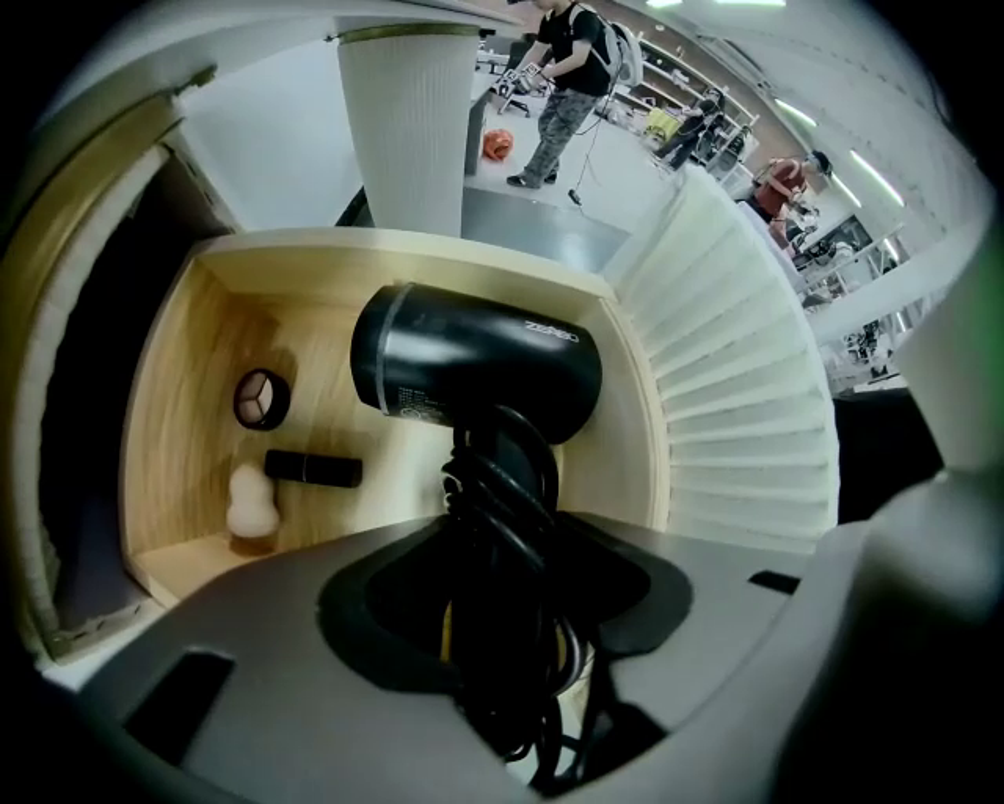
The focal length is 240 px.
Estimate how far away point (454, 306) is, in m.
0.108
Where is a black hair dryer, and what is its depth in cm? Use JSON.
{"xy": [471, 365], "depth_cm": 10.7}
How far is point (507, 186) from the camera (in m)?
1.113
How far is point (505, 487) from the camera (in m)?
0.097
